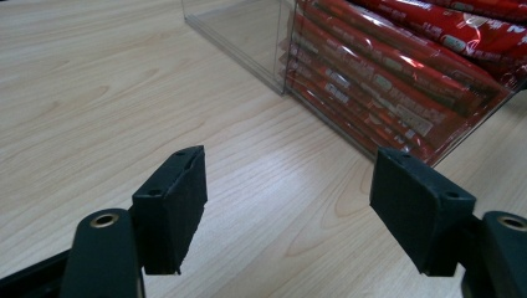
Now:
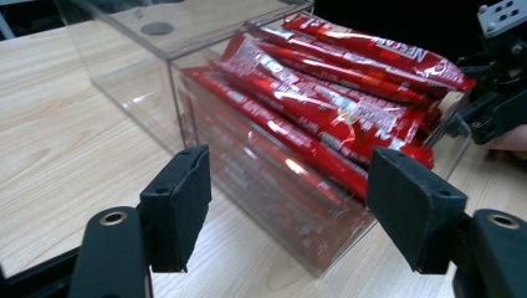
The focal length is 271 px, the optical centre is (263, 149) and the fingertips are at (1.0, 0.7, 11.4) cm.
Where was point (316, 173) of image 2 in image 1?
[438, 69]
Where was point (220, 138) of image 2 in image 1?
[333, 51]
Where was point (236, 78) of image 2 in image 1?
out of view
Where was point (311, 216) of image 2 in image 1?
[423, 114]
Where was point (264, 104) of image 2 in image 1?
[385, 14]
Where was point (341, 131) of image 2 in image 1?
[466, 33]
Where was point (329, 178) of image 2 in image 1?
[453, 72]
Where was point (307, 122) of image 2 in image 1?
[430, 27]
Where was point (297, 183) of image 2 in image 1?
[413, 85]
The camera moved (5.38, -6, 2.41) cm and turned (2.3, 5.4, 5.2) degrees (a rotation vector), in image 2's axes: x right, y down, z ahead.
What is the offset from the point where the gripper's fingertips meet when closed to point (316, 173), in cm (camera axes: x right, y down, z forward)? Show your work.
In image 1: (438, 69)
Lens distortion: small
With the camera's turn undone = (438, 69) rotated by (-2.3, -5.4, -5.2) degrees = (395, 71)
Shift in y = 71 − 173 = -102 px
Pixels from centre = 71 − 149 = -78 px
Depth = (focal length × move down − pixels from centre × move ahead) / shift = (271 × (-6) − (-78) × 2.41) / (-102) = (-1626 − (-187.98)) / (-102) = -1438.02 / (-102) = 14.1 cm
Right of the camera = (x − centre x) × depth / focal length = (316 − 263) × 14.1 / 271 = 2.8 cm
Down from the camera = (y − centre y) × depth / focal length = (173 − 149) × 14.1 / 271 = 1.2 cm
From the fingertips = (right, down, depth) − fingertips = (2.8, 1.2, 14.1) − (1.0, 0.7, 11.4) = (1.8, 0.5, 2.7) cm
Between the fingers? no
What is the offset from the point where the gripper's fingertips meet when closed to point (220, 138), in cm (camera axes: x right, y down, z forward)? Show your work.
In image 1: (333, 51)
Lens distortion: small
With the camera's turn undone = (333, 51) rotated by (-2.3, -5.4, -5.2) degrees = (297, 60)
Shift in y = 60 − 138 = -78 px
Pixels from centre = 60 − 149 = -89 px
Depth = (focal length × move down − pixels from centre × move ahead) / shift = (271 × (-6) − (-89) × 2.41) / (-78) = (-1626 − (-214.49)) / (-78) = -1411.51 / (-78) = 18.1 cm
Right of the camera = (x − centre x) × depth / focal length = (220 − 263) × 18.1 / 271 = -2.9 cm
Down from the camera = (y − centre y) × depth / focal length = (138 − 149) × 18.1 / 271 = -0.7 cm
From the fingertips = (right, down, depth) − fingertips = (-2.9, -0.7, 18.1) − (1.0, 0.7, 11.4) = (-3.9, -1.4, 6.7) cm
Between the fingers? no
